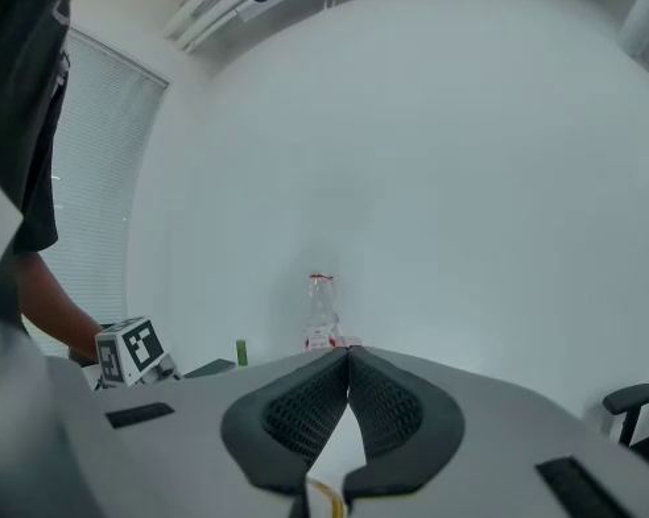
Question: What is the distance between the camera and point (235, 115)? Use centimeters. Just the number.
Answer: 91.9

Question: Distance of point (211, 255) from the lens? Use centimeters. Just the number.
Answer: 89.3

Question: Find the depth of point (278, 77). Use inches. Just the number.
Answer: 31.2

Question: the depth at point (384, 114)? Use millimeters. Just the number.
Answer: 536

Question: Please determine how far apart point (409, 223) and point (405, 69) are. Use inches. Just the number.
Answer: 23.3

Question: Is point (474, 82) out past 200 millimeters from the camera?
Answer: Yes.

